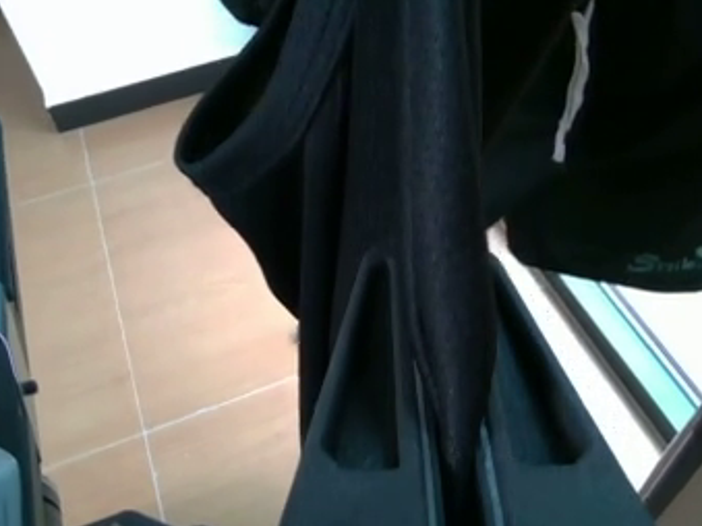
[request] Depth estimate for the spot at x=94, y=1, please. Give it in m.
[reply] 1.75 m
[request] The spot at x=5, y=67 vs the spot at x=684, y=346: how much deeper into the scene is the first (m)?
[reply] 0.91 m
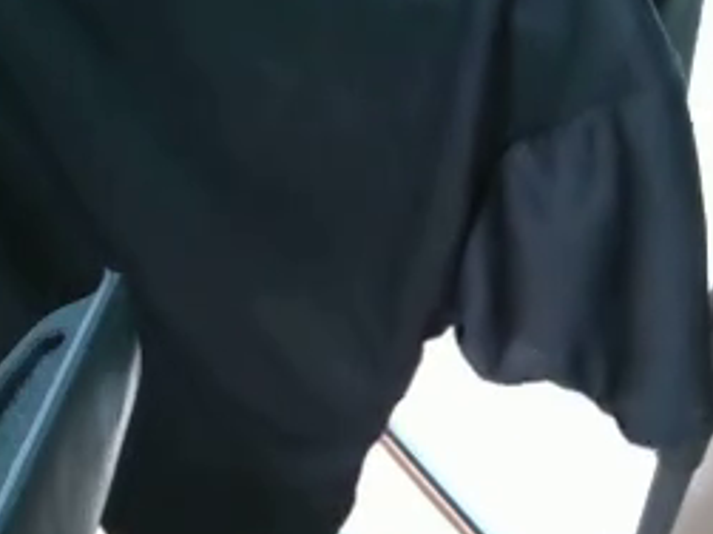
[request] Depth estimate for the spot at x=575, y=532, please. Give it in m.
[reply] 1.19 m
